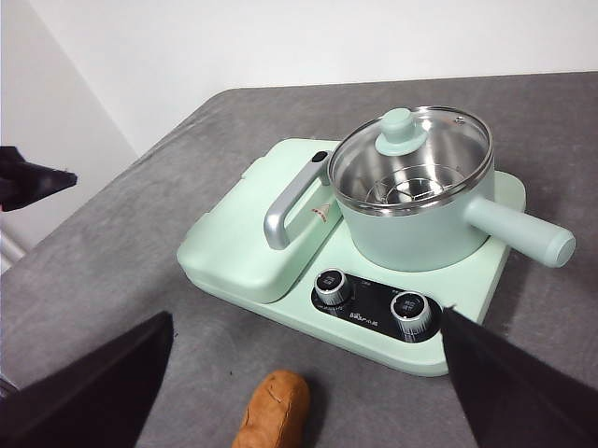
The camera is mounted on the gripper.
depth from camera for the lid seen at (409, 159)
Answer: It's about 40.0 cm away.
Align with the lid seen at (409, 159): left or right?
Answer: Right for the lid seen at (409, 159).
